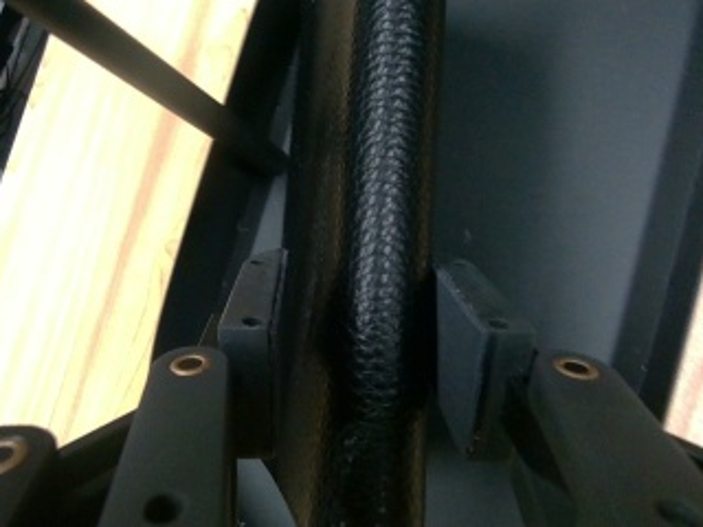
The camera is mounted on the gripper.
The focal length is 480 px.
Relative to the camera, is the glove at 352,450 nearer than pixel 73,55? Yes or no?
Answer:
I don't see a glove.
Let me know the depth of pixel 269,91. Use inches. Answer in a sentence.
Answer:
Relative to the camera, pixel 269,91 sits at a depth of 7.8 inches.
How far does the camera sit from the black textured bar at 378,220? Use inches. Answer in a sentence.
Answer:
The black textured bar at 378,220 sits 3.8 inches from the camera.
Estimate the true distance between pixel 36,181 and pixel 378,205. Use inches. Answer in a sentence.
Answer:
The distance from pixel 36,181 to pixel 378,205 is 11.0 inches.
